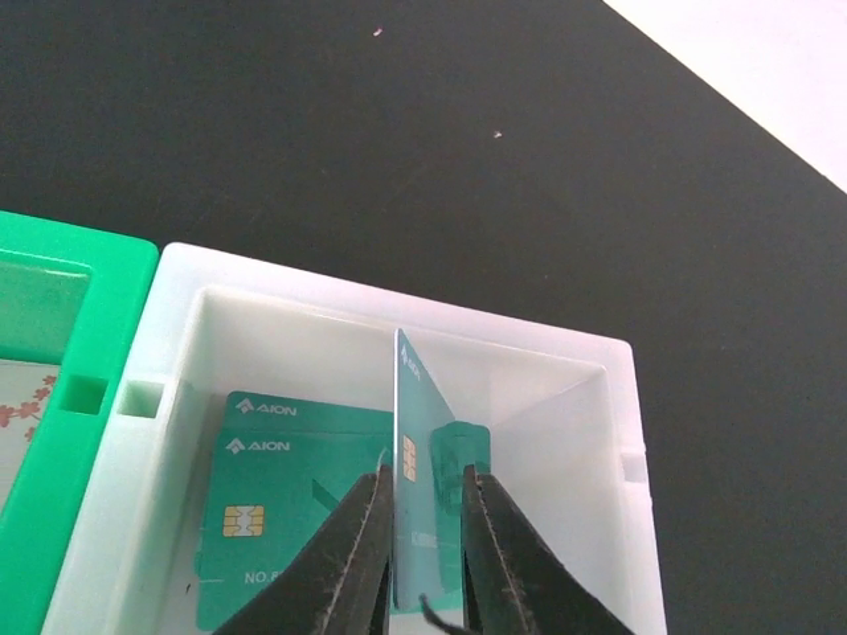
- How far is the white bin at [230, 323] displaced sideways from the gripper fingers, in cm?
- 4.7cm left, more or less.
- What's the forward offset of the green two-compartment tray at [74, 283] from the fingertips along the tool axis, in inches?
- 1.1in.
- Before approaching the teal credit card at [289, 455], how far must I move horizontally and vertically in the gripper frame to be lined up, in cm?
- It's 4.3cm left and 3.5cm down.
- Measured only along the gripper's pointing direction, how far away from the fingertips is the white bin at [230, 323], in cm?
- About 3.9cm, forward only.
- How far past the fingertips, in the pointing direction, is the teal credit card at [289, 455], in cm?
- 5.4cm more.
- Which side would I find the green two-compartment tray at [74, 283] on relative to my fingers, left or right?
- It's left for the green two-compartment tray at [74, 283].
